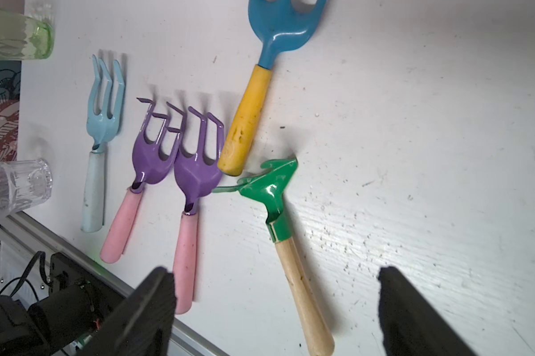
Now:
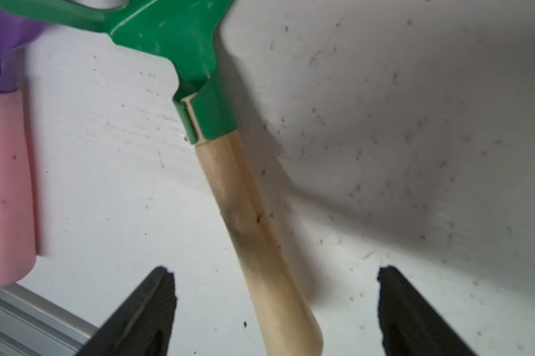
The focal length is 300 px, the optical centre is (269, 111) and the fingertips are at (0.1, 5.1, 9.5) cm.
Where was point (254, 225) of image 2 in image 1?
[299, 281]
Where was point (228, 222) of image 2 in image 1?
[288, 279]
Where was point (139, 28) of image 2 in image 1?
[250, 189]
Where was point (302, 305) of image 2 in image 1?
[322, 322]
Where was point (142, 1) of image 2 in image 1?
[252, 179]
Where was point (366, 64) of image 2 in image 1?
[343, 209]
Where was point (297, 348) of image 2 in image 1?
[320, 343]
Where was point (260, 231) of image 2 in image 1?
[302, 284]
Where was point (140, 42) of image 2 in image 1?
[251, 195]
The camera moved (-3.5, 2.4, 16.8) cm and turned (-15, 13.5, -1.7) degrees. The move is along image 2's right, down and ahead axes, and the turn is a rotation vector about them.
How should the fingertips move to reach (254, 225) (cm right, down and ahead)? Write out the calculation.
Same point in image 1: (299, 281)
Lens distortion: small, but non-square pixels can throw off triangulation
Estimated depth ≈ 10.9 cm
Right of the camera ≈ -0.5 cm
Down from the camera ≈ 3.9 cm
Offset = (right, down, depth) - fingertips = (-0.5, 3.9, 10.9) - (0.1, 5.1, 9.5) = (-0.6, -1.2, 1.4) cm
If I closed now, would that point be between the fingertips? no
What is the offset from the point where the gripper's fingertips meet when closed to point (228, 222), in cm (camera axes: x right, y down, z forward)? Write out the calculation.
Same point in image 1: (288, 279)
Lens distortion: small, but non-square pixels can throw off triangulation
Estimated depth ≈ 10.9 cm
Right of the camera ≈ -1.5 cm
Down from the camera ≈ 3.7 cm
Offset = (right, down, depth) - fingertips = (-1.5, 3.7, 10.9) - (0.1, 5.1, 9.5) = (-1.6, -1.4, 1.4) cm
If I closed now, would that point be between the fingertips? no
